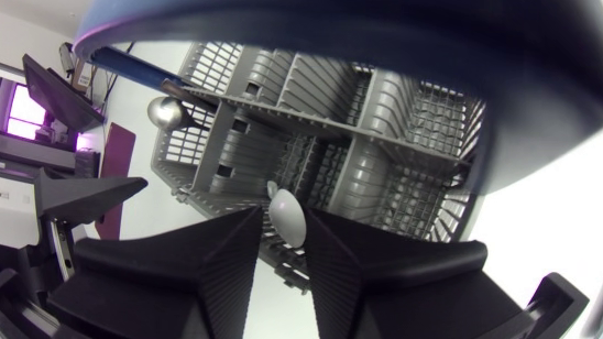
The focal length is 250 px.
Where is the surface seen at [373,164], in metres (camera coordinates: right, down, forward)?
(0.038, -0.002, 0.127)

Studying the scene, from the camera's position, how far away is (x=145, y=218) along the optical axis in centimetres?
40.4

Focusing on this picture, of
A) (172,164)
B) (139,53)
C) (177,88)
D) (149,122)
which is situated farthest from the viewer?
(139,53)

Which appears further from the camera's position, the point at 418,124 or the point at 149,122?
the point at 149,122

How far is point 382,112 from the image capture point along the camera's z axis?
121 millimetres

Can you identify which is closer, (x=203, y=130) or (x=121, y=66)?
(x=121, y=66)

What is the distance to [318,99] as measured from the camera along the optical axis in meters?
0.17

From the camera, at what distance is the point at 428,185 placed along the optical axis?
0.19m

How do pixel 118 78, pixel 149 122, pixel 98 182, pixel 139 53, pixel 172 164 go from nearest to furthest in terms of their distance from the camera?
pixel 98 182
pixel 172 164
pixel 149 122
pixel 139 53
pixel 118 78

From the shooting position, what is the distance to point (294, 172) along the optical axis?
226 millimetres

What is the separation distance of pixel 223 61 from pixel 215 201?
14.3 cm

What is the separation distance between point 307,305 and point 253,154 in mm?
162

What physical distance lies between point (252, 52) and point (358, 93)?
0.332ft

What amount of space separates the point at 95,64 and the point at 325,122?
154 mm

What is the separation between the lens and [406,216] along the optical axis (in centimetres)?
19.2

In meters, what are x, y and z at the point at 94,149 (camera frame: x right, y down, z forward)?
(-0.756, -0.055, 0.684)

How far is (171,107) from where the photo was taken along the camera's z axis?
184 millimetres

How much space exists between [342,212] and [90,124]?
99.6cm

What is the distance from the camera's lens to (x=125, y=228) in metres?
0.45

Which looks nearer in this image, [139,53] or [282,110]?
[282,110]

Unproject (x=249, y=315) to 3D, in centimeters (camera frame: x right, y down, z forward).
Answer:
(-6.0, 17.9, 26.3)

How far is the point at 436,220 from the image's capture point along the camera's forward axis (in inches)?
7.01

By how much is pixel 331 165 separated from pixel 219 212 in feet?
0.34
